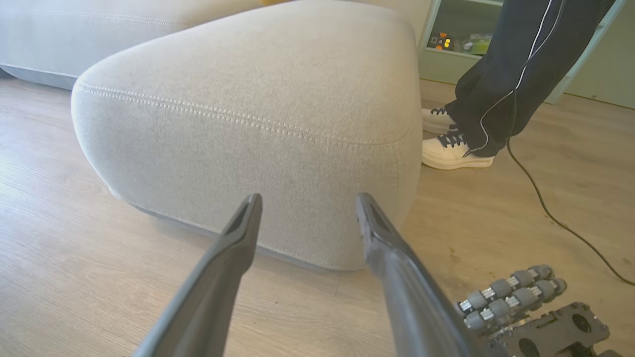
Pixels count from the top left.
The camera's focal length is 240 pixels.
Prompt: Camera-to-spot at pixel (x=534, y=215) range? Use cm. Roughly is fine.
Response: Maybe 69 cm.

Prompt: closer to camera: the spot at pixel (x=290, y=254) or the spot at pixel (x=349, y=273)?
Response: The spot at pixel (x=290, y=254) sits closer.

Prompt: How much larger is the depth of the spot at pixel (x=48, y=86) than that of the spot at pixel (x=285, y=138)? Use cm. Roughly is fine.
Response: 72 cm.

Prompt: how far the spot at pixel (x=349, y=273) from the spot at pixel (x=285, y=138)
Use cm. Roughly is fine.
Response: That's roughly 36 cm.

